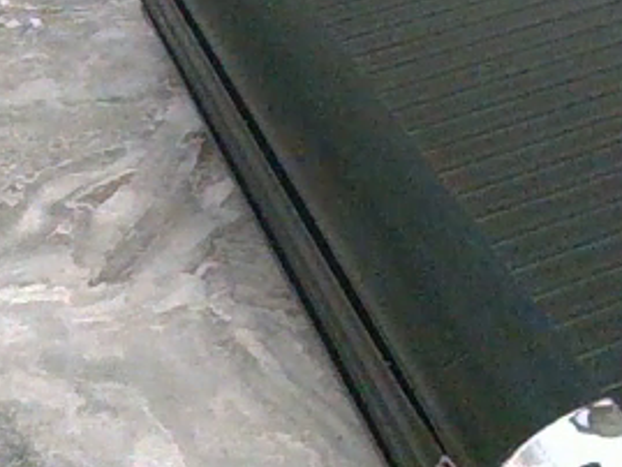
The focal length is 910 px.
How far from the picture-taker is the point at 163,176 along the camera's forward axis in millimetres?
229

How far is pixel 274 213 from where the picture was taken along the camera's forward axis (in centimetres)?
18.4

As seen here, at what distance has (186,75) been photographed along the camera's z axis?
0.752ft

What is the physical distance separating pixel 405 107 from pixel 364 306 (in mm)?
32

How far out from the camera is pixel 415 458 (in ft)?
0.466

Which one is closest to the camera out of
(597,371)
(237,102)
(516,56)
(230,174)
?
(597,371)

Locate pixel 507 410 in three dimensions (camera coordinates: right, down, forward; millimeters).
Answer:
(24, 21, 110)

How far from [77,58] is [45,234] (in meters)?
0.069

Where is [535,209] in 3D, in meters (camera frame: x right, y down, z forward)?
(0.031, -0.003, 0.129)

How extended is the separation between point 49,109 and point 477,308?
0.167m

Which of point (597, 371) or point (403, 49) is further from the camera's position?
point (403, 49)

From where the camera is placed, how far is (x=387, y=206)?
13.3 centimetres

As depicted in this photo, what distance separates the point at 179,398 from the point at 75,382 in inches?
0.91

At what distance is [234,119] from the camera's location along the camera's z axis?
0.188 metres

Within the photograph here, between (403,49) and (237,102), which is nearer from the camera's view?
(403,49)

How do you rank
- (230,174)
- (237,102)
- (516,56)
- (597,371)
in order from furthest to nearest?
1. (230,174)
2. (237,102)
3. (516,56)
4. (597,371)

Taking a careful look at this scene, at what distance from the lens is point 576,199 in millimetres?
130

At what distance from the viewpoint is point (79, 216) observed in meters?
0.222

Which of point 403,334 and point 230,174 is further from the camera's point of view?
point 230,174

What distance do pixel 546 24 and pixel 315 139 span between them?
0.045 metres

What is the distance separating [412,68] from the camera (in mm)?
151

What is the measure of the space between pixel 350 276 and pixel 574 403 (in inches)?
1.73

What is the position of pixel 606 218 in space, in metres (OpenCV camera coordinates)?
(0.041, -0.002, 0.127)
